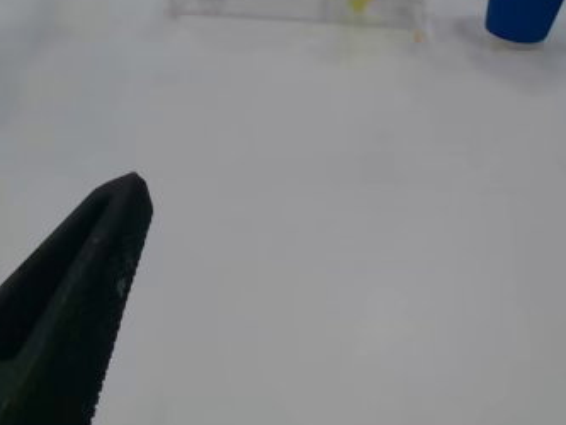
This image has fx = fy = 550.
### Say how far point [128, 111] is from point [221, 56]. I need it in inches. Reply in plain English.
Point [128, 111] and point [221, 56] sit about 4.1 in from each other.

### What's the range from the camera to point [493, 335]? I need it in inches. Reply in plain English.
In camera coordinates, point [493, 335] has a depth of 10.5 in.

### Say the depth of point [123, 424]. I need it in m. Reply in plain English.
Point [123, 424] sits 0.234 m from the camera.

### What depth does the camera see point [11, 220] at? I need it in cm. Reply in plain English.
Relative to the camera, point [11, 220] sits at a depth of 32.2 cm.

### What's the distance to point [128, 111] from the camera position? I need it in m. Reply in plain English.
Point [128, 111] appears at a camera distance of 0.406 m.

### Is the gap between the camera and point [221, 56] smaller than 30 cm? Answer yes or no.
No

